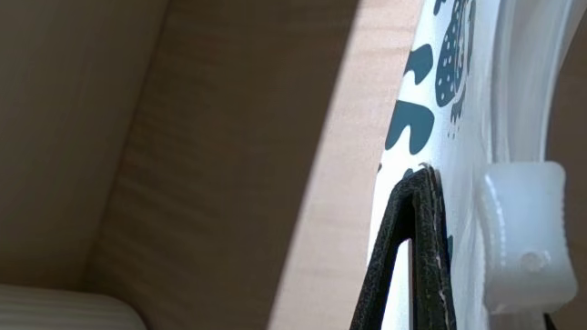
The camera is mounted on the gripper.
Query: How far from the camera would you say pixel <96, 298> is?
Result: Approx. 32.8 cm.
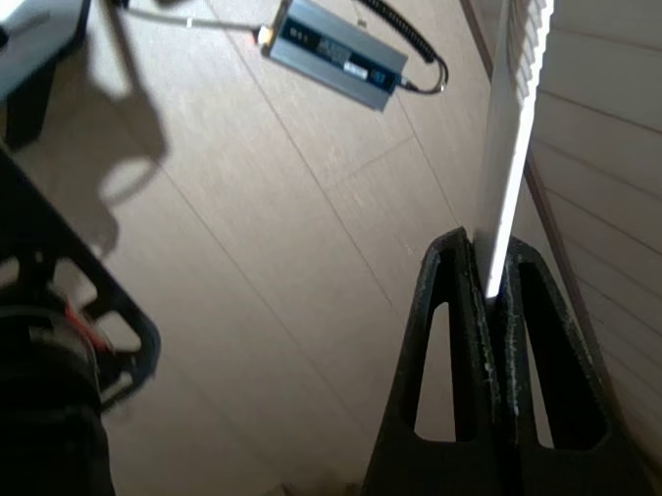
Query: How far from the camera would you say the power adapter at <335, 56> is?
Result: Approx. 104.8 cm.
